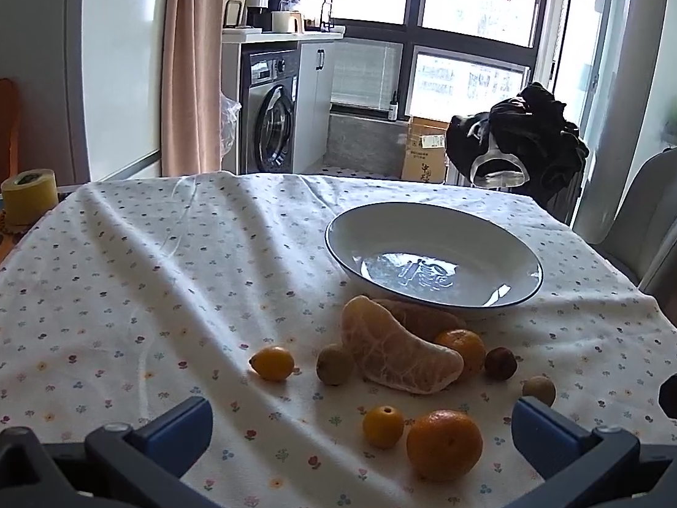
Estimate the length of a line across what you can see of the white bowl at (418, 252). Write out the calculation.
Actual size ≈ 20.8 cm
Edge pixels: (325, 233), (542, 277)
Apparent size = √((542 − 325)² + (277 − 233)²) = 221 px
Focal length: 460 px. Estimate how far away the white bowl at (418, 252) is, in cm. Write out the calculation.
Distance = focal length × actual size ÷ apparent size = 460 × 20.8 ÷ 221 = 43.3 cm
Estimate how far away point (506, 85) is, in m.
2.650
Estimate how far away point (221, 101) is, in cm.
144.5
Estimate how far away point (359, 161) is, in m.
2.989
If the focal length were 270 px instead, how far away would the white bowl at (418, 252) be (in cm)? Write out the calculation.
Distance = focal length × actual size ÷ apparent size = 270 × 20.8 ÷ 221 = 25.4 cm
